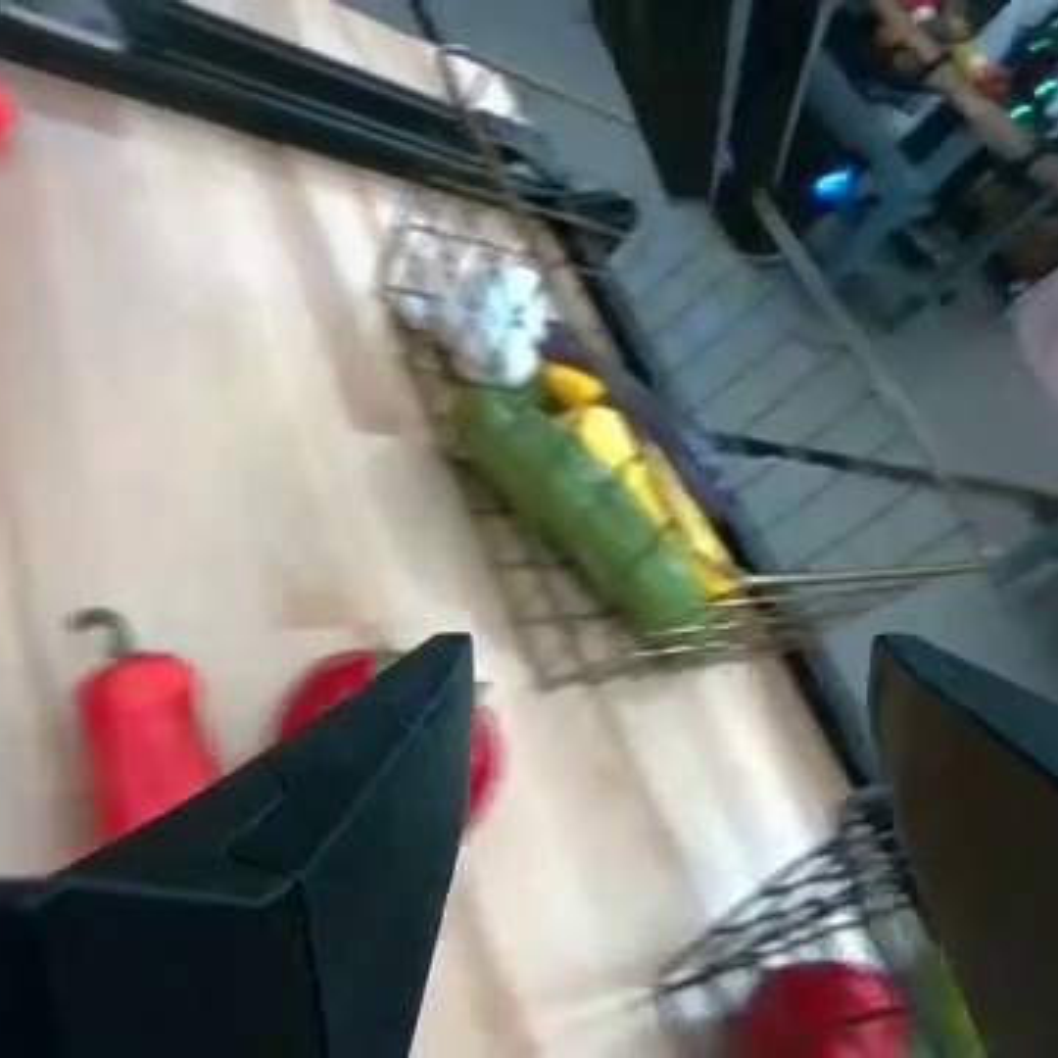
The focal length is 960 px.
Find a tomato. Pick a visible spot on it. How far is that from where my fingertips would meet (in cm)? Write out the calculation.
Where the fingertips would meet: at (697, 685), depth ≈ 10.9 cm
Tomato: at (824, 1012), depth ≈ 31.1 cm
Forward = object depth - fingertip depth = 31.1 - 10.9 = 20.2 cm
Right of the fingertips ≈ 6.1 cm
Down from the fingertips ≈ 14.2 cm
Distance = √(forward² + right² + down²) = √(20.2² + 6.1² + 14.2²) = 25.4 cm
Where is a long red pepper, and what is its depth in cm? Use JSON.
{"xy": [136, 695], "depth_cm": 26.0}
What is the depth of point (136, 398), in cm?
36.1
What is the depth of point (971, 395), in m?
3.687
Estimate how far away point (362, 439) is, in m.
0.422
